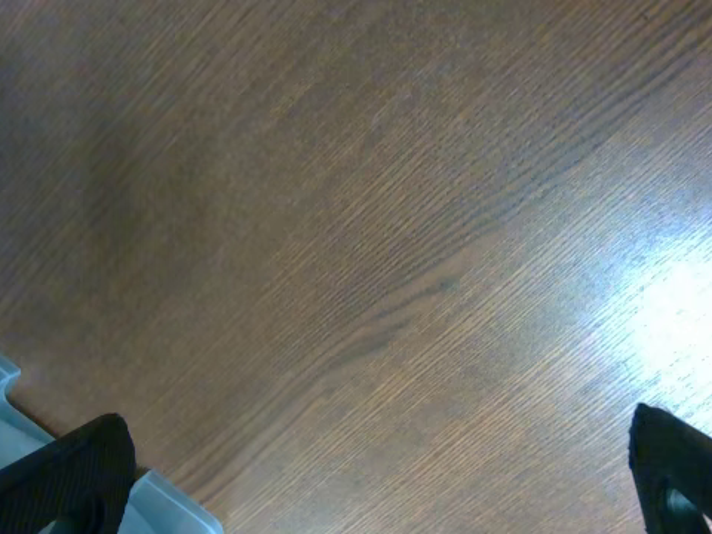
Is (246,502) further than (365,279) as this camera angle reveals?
Yes

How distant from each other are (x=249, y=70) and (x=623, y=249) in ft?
0.759

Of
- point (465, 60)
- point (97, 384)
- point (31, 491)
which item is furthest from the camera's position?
point (97, 384)

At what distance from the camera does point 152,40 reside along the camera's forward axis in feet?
0.885

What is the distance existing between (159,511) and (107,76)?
0.888 ft

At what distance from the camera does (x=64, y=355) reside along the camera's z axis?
0.303 m

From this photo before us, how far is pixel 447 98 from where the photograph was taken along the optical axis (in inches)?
10.29

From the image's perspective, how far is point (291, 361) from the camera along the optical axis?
29.1cm

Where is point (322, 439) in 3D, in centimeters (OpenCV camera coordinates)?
(-2.0, 10.6, 29.7)

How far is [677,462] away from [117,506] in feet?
0.328

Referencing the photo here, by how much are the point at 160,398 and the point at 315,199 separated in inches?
6.22

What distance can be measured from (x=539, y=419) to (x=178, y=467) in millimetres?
227

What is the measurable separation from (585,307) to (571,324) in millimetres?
12

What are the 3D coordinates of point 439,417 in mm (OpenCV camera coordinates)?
(50, 90, 289)

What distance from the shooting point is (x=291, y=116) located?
270 millimetres

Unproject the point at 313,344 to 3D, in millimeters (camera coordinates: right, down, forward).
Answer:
(-25, 46, 288)

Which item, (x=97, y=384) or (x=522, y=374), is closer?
(x=522, y=374)

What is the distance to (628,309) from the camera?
0.270 meters

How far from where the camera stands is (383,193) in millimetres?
272

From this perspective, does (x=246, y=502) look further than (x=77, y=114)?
Yes

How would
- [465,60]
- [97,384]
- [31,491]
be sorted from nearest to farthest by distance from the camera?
[31,491], [465,60], [97,384]

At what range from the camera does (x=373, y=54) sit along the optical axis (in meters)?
0.261

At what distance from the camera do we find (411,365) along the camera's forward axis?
0.936 feet
